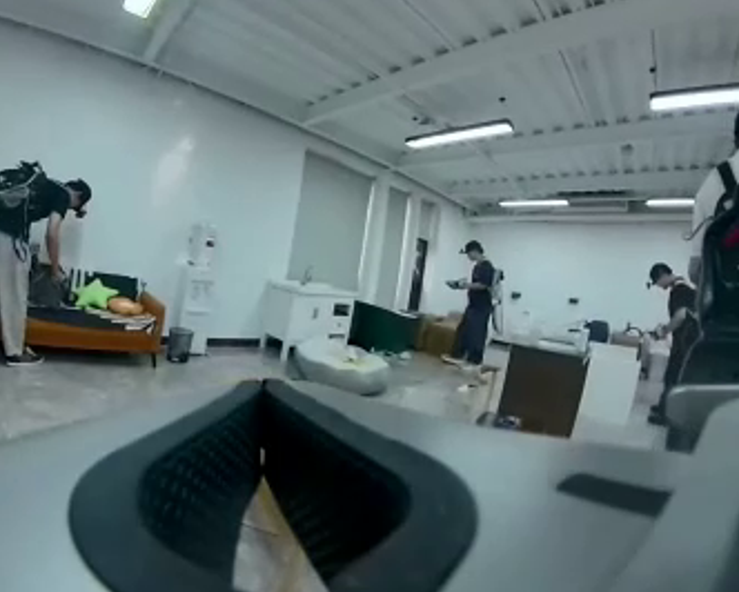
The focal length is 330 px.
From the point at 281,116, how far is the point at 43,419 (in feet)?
11.347

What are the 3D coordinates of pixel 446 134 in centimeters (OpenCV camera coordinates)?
(86.2, -160.3, 328.9)

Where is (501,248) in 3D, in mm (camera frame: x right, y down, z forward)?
(2401, -786, 6181)

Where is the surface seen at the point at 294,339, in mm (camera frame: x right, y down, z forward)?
(-768, 477, 3568)

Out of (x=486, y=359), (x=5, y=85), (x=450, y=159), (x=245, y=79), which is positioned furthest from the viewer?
(x=486, y=359)

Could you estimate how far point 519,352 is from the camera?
2259 millimetres

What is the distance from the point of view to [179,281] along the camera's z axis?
2.871m

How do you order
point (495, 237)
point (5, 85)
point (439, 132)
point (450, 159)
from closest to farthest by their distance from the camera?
point (5, 85) < point (439, 132) < point (450, 159) < point (495, 237)

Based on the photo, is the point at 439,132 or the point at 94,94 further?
the point at 439,132

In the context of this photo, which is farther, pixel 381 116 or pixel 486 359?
pixel 486 359

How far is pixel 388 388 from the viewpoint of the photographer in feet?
11.126

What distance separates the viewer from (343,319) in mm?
4140

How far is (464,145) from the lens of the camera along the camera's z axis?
4258 millimetres

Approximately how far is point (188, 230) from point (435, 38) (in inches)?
108.17

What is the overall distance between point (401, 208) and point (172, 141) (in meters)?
3.826

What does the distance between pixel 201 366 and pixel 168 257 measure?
42.25 inches

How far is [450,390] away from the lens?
3.666 m

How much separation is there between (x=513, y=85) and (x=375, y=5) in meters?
1.566

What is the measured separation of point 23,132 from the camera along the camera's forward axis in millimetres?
1472

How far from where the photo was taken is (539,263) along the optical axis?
5904 millimetres

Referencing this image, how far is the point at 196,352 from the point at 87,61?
115.02 inches

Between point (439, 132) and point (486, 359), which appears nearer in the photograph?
point (439, 132)

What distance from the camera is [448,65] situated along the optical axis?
2.285 metres
